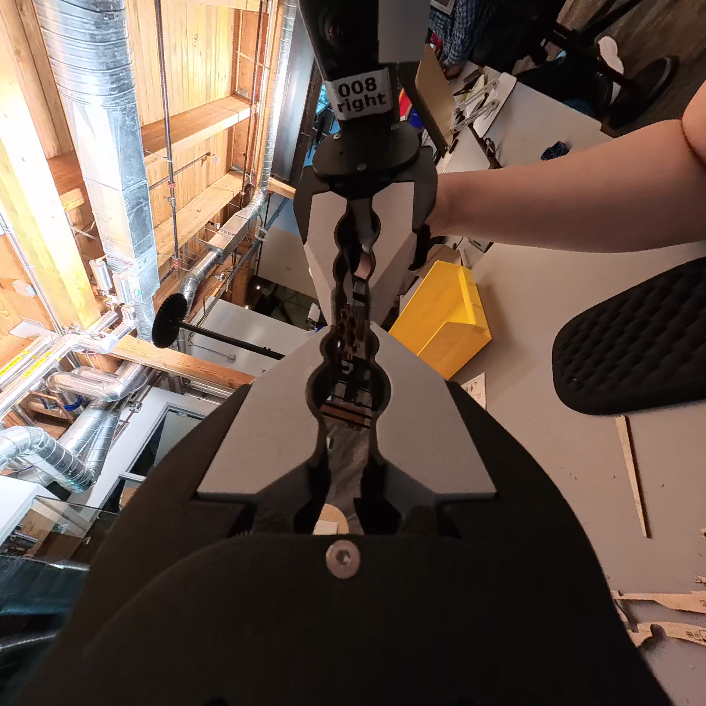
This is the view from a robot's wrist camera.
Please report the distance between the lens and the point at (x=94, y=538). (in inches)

162.2 in from the camera.

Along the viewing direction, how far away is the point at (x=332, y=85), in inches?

I'd say 7.2 in.

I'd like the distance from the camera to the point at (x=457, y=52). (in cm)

141.4 cm.

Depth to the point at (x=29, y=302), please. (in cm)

Estimated at 253.1 cm.

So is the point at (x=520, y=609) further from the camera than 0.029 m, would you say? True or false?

true

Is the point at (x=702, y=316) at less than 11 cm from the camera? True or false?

false

